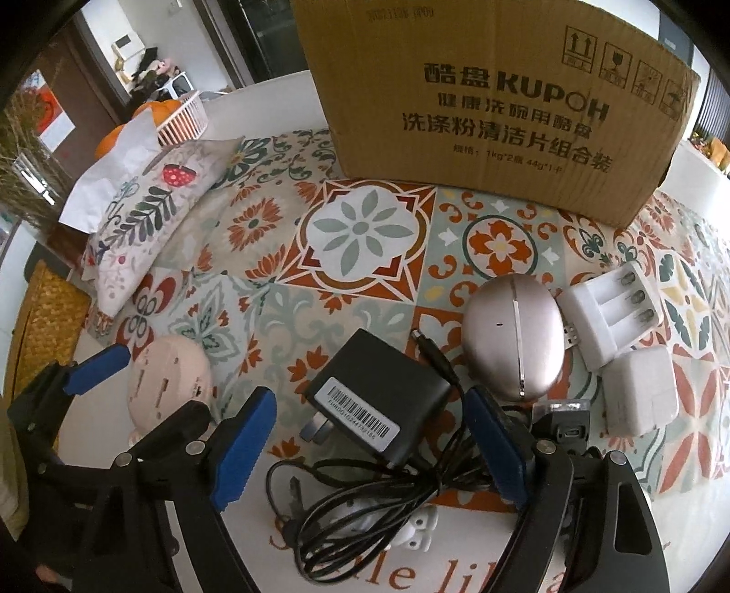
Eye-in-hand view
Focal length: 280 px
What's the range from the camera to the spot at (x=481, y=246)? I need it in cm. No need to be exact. around 16 cm
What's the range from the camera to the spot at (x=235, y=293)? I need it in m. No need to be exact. around 0.18 m
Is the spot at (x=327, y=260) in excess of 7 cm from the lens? yes
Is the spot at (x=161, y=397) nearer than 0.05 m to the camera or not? no
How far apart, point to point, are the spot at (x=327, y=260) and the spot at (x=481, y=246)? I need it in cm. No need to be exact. around 10 cm
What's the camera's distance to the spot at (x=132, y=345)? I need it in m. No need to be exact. around 0.18 m
